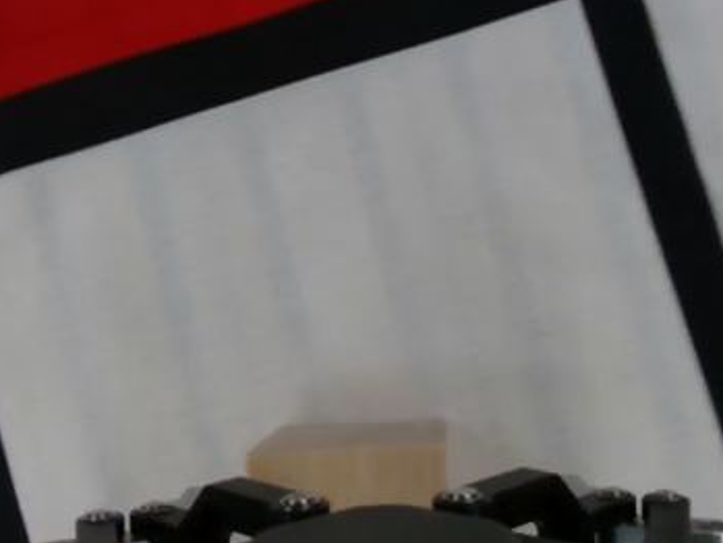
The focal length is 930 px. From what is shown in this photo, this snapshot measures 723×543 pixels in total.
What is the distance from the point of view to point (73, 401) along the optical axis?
1.209 ft

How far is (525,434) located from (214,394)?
120 millimetres

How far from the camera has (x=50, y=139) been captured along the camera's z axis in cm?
37.2

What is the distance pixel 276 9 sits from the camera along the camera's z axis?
36.7 centimetres

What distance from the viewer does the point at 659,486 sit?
35.0 centimetres

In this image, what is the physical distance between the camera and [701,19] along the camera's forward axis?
35.5 centimetres

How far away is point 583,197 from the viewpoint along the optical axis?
356 mm

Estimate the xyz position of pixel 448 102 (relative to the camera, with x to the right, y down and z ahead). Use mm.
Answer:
(34, -66, 361)

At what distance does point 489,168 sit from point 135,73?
14.4cm

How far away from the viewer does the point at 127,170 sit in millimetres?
370

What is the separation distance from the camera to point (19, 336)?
37.1cm

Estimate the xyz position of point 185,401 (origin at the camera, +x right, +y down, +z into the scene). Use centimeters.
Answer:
(-6.8, 5.0, 36.5)

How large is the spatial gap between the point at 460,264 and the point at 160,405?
12.8 centimetres

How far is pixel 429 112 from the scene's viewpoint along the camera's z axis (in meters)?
0.362

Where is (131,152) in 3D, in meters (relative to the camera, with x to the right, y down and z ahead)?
(-0.090, -0.047, 0.370)

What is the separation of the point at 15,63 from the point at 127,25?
1.85 inches

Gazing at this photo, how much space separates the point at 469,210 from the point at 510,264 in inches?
1.03

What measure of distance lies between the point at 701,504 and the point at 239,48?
247 mm
